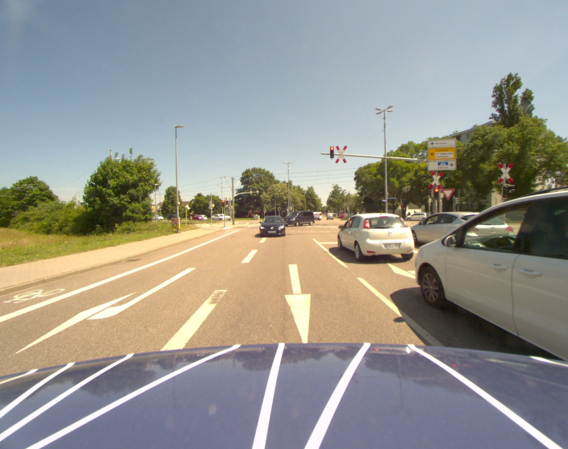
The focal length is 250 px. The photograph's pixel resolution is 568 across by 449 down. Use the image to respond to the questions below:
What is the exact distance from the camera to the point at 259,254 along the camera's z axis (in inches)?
423

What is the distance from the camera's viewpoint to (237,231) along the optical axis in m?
23.7

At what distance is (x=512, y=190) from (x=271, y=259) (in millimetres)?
51375

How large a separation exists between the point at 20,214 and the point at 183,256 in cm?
7156

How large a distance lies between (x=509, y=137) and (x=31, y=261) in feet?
191

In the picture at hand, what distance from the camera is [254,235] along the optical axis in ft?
64.7

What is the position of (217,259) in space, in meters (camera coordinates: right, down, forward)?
(-2.62, 1.36, 9.81)

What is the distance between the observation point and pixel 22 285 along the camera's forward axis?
21.0ft

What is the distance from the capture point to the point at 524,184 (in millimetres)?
42068

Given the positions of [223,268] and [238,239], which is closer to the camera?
[223,268]

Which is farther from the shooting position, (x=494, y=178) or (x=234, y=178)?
(x=494, y=178)

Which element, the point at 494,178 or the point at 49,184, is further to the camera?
the point at 49,184

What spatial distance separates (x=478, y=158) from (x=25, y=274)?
54.5m

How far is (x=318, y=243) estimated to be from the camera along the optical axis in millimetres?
13834

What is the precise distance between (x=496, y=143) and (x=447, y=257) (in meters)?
52.3

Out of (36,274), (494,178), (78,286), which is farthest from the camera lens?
(494,178)

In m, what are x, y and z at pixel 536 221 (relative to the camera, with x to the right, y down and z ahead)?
(2.37, -0.03, 2.40)

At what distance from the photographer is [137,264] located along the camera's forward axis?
30.9 ft

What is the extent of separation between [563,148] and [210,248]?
52630 millimetres

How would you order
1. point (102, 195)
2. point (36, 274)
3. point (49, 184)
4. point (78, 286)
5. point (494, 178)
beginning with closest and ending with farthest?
point (78, 286) < point (36, 274) < point (102, 195) < point (494, 178) < point (49, 184)

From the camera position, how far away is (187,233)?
20.6 metres

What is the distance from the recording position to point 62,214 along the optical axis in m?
38.1

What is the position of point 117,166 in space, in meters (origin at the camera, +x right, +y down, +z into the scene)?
(-22.31, -7.79, 33.35)
